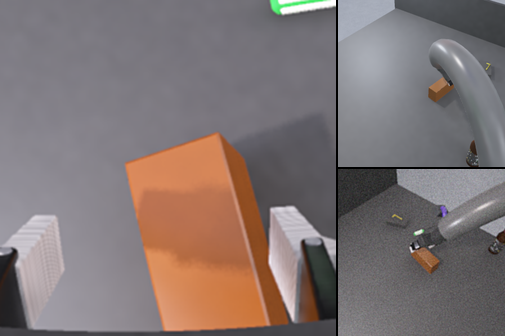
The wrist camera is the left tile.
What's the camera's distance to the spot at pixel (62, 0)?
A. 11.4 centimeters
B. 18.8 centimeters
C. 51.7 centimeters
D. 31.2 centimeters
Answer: D
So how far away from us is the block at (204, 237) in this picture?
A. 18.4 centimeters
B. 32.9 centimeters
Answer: A
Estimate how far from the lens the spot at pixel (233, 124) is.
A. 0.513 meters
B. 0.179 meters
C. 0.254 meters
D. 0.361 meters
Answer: C
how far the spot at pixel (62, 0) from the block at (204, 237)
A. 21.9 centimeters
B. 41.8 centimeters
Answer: A
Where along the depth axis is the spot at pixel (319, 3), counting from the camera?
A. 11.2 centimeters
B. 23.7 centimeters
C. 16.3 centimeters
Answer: B
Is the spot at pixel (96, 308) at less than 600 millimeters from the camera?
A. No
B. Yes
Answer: B
